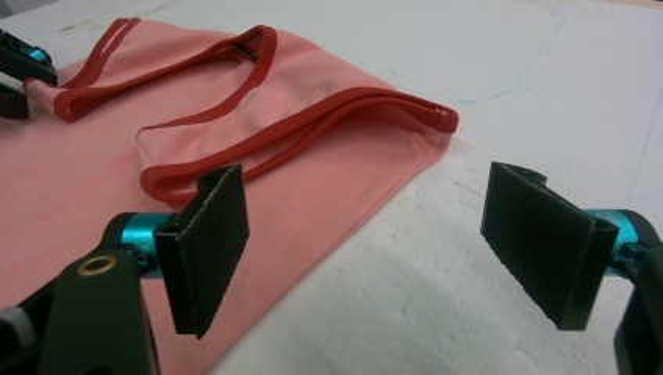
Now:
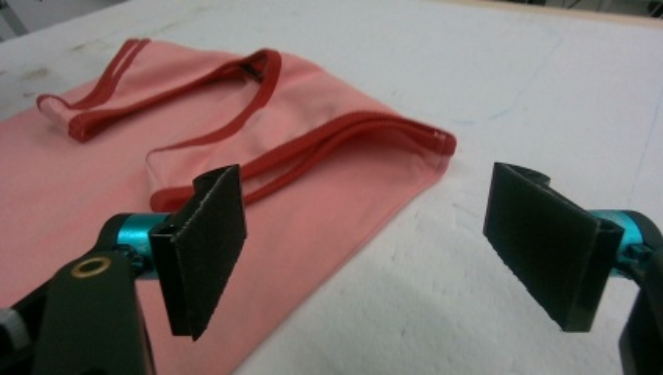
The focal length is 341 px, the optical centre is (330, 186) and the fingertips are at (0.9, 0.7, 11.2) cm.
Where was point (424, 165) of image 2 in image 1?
[425, 143]
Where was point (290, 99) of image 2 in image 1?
[286, 76]
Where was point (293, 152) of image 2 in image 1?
[289, 129]
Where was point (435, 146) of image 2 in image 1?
[436, 123]
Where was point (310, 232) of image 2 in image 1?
[307, 210]
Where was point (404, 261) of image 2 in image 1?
[404, 240]
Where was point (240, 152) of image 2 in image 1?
[234, 130]
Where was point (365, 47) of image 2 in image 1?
[363, 27]
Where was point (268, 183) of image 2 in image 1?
[263, 162]
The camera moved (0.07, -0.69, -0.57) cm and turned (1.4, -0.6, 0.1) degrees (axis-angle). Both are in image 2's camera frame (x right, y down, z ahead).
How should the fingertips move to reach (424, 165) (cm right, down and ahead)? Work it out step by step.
Same point in image 1: (425, 143)
Lens distortion: small
With the camera's turn undone = (425, 143) rotated by (-1.4, 0.6, -0.1) degrees = (429, 151)
Shift in y = 151 − 165 = -14 px
Pixels from centre = 151 − 186 = -35 px
Depth = (focal length × move down − pixels from centre × move ahead) / shift = (341 × (-0.69) − (-35) × (-0.57)) / (-14) = (-235.29 − 19.95) / (-14) = -255.24 / (-14) = 18.2 cm
Right of the camera = (x − centre x) × depth / focal length = (424 − 330) × 18.2 / 341 = 5.0 cm
Down from the camera = (y − centre y) × depth / focal length = (165 − 186) × 18.2 / 341 = -1.1 cm
From the fingertips = (right, down, depth) − fingertips = (5.0, -1.1, 18.2) − (0.9, 0.7, 11.2) = (4.1, -1.8, 7.0) cm
Between the fingers? no
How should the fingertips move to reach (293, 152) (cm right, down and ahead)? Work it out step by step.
Same point in image 1: (289, 129)
Lens distortion: small
With the camera's turn undone = (289, 129) rotated by (-1.4, 0.6, -0.1) degrees = (293, 138)
Shift in y = 138 − 152 = -14 px
Pixels from centre = 138 − 186 = -48 px
Depth = (focal length × move down − pixels from centre × move ahead) / shift = (341 × (-0.69) − (-48) × (-0.57)) / (-14) = (-235.29 − 27.36) / (-14) = -262.65 / (-14) = 18.8 cm
Right of the camera = (x − centre x) × depth / focal length = (293 − 330) × 18.8 / 341 = -2.0 cm
Down from the camera = (y − centre y) × depth / focal length = (152 − 186) × 18.8 / 341 = -1.9 cm
From the fingertips = (right, down, depth) − fingertips = (-2.0, -1.9, 18.8) − (0.9, 0.7, 11.2) = (-2.9, -2.6, 7.6) cm
Between the fingers? no
